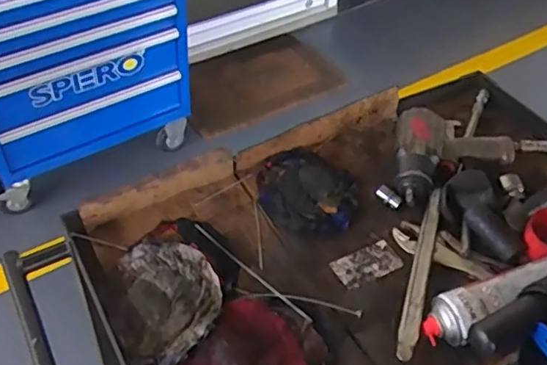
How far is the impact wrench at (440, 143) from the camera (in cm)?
88.9
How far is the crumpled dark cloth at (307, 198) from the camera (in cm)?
89.6
